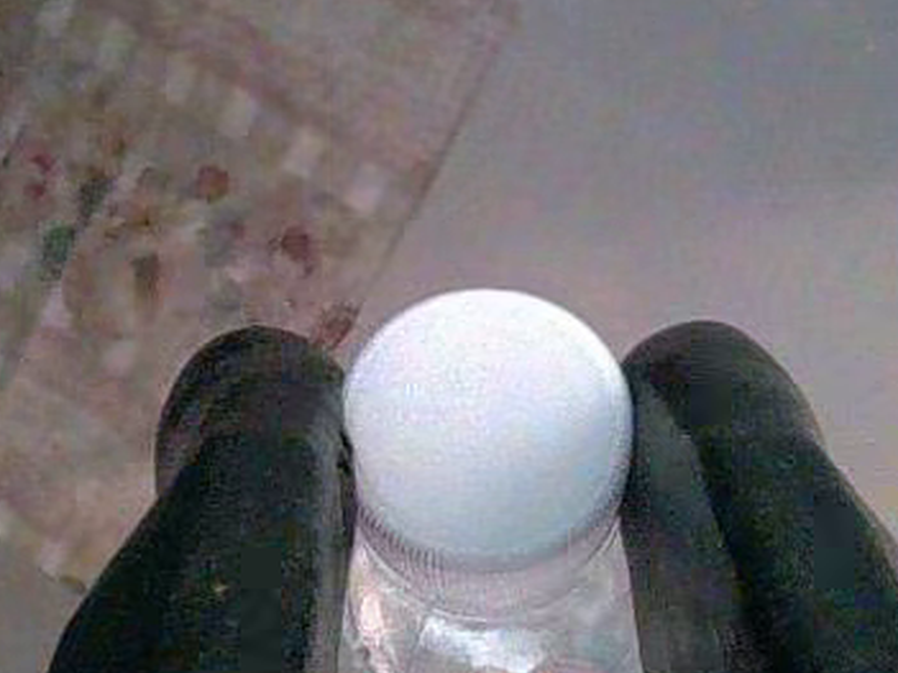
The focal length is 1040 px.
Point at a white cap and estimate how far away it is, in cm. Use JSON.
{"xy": [487, 474], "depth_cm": 9.2}
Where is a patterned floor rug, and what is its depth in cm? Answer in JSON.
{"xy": [190, 113], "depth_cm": 68.2}
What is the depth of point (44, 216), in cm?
71.7
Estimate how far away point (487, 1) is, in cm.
62.8
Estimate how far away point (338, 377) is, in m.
0.099
